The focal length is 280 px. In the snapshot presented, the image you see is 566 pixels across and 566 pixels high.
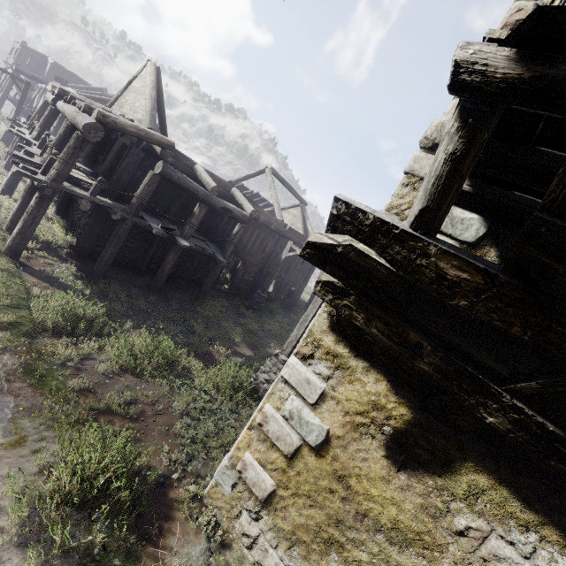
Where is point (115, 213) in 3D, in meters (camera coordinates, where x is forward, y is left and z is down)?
(9.92, 5.88, -2.43)

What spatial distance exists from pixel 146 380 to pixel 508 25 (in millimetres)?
9111

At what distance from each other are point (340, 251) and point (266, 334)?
12583 mm

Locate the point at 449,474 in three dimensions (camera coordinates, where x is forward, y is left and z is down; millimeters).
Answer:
(3234, -1905, 2188)

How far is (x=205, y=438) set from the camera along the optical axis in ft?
19.9

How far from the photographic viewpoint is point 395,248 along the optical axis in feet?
9.09

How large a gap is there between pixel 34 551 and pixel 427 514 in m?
4.54

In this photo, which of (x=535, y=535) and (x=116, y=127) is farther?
(x=116, y=127)

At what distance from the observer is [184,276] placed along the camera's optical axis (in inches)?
610

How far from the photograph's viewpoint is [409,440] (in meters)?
3.46

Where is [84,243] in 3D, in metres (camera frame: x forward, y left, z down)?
(11.72, 8.22, -1.63)

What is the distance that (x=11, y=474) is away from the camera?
3621mm

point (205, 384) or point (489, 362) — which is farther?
point (205, 384)

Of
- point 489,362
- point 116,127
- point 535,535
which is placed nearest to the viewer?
point 489,362

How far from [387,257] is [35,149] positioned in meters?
15.1

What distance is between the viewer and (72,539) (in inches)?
139

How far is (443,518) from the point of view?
3.23 metres

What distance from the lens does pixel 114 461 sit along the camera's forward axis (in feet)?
14.1

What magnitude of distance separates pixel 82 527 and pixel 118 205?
9272 mm

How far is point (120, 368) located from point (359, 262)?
6824 mm

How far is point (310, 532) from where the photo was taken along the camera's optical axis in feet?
12.8

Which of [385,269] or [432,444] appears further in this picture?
[432,444]

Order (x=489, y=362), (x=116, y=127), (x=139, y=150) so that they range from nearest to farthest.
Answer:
(x=489, y=362), (x=116, y=127), (x=139, y=150)
